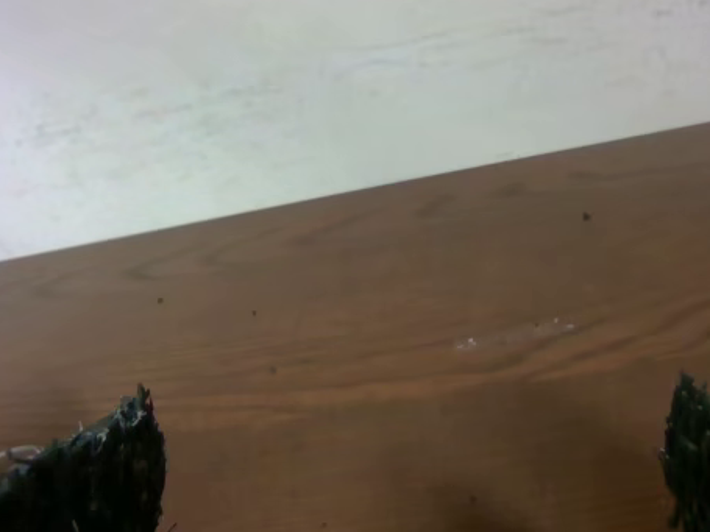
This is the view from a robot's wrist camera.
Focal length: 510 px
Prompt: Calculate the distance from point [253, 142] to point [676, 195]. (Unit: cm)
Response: 44.5 centimetres.

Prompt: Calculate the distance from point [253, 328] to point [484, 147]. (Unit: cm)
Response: 33.8 centimetres.

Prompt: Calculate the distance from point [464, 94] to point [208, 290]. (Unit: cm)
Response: 34.2 centimetres.

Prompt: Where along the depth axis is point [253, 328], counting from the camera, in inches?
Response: 17.1 inches.

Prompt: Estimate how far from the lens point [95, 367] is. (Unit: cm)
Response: 45.0 centimetres.

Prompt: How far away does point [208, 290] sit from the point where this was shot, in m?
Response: 0.510 metres.

